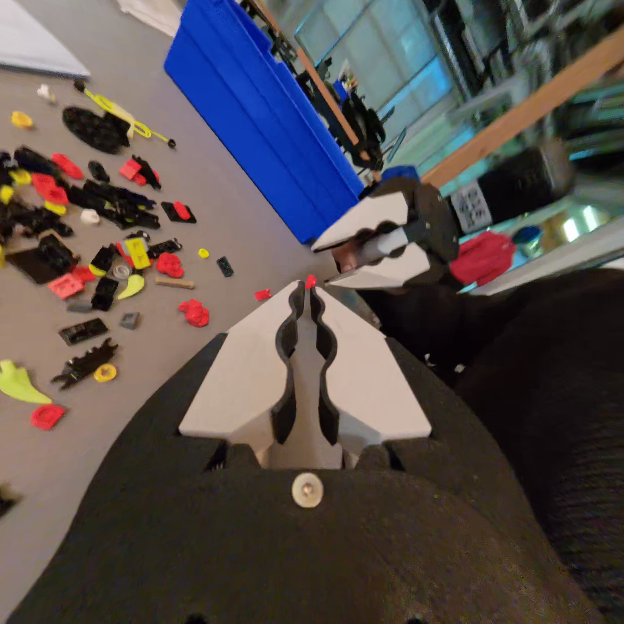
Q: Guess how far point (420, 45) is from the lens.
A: Approximately 190.2 in
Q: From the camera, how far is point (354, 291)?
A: Approximately 18.8 in
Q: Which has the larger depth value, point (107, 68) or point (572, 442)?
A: Point (107, 68)
